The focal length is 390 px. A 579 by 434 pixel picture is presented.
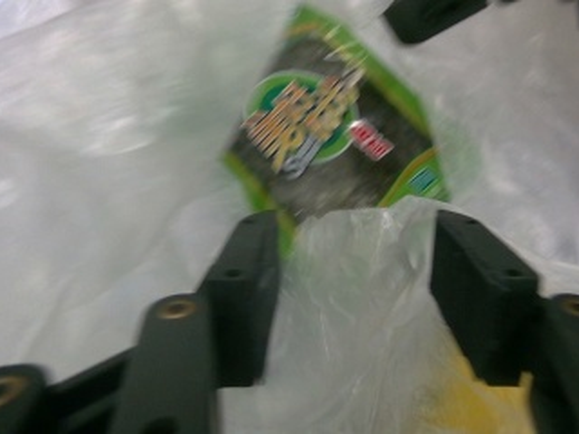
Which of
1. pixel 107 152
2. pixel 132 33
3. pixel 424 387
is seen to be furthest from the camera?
pixel 132 33

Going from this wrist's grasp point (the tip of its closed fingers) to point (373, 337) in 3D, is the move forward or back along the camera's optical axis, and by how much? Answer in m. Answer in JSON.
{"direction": "forward", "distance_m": 0.023}

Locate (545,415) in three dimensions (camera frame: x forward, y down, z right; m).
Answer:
(0.060, 0.032, 0.041)

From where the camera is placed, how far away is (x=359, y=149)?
0.17 m

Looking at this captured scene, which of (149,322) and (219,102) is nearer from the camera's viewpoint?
(149,322)

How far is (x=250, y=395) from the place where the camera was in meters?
0.14

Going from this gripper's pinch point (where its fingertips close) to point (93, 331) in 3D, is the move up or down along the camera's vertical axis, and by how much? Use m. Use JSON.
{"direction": "down", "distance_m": 0.034}

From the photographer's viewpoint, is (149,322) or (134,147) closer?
(149,322)

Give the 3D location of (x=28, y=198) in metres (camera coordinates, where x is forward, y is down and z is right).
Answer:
(0.161, -0.007, -0.102)

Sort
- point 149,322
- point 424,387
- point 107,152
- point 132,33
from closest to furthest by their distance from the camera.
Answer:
1. point 149,322
2. point 424,387
3. point 107,152
4. point 132,33

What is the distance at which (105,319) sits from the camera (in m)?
0.15

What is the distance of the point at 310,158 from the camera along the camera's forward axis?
0.555 ft

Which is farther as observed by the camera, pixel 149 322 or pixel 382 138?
pixel 382 138

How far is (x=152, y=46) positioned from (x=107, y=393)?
180 mm

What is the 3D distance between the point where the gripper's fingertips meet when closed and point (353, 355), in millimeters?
44

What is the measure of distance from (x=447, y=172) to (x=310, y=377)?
12.2cm

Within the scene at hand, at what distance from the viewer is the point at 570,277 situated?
177mm

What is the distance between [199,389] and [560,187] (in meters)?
0.22

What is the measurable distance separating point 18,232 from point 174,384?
0.14 meters

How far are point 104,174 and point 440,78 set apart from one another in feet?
0.59

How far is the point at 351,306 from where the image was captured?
13.9 cm

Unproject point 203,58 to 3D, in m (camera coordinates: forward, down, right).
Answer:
(0.199, -0.079, -0.042)

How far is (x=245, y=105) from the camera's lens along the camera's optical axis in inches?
7.48

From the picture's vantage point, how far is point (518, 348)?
6.8 cm

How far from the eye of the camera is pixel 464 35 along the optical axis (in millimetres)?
228

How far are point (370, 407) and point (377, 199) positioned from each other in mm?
79

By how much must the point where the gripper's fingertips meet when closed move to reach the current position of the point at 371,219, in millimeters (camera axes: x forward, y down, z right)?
(46, -6, 16)
